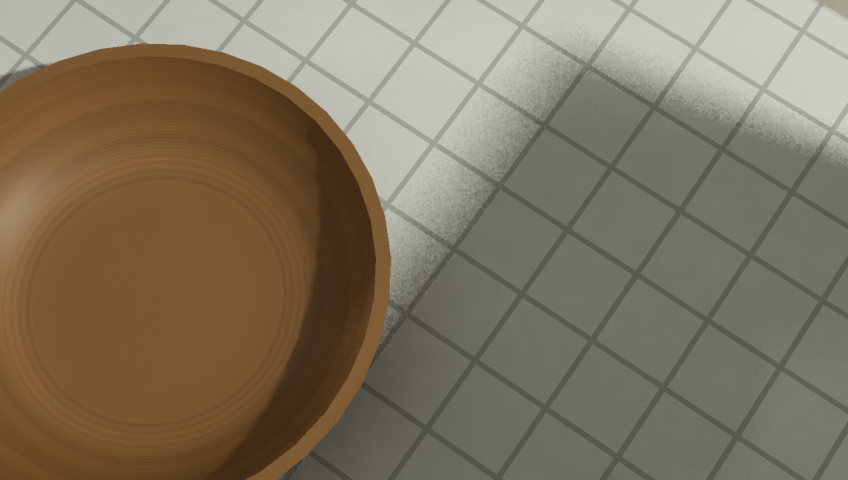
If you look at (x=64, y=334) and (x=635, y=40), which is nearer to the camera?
(x=64, y=334)

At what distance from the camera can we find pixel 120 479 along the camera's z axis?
0.855ft

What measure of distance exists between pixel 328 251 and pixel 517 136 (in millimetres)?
51

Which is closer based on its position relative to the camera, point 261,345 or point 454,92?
point 261,345

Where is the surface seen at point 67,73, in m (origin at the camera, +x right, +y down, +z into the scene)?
(-0.074, -0.035, 0.276)

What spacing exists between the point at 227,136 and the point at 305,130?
2.0 centimetres

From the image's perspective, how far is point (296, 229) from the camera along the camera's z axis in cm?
28.2

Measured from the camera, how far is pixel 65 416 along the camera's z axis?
27.1cm

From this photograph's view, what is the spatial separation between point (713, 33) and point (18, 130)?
0.510 ft

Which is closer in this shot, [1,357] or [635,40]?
[1,357]

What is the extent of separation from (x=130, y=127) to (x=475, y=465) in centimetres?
10.3

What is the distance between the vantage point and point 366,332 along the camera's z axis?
0.845 feet

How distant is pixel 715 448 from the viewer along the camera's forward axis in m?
0.273

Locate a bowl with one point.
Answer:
[179,269]

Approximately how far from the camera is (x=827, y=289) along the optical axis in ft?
0.930

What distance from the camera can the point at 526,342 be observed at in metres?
0.280

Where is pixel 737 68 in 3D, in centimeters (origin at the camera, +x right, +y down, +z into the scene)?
(7.1, -3.9, 30.0)

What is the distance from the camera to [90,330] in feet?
0.911
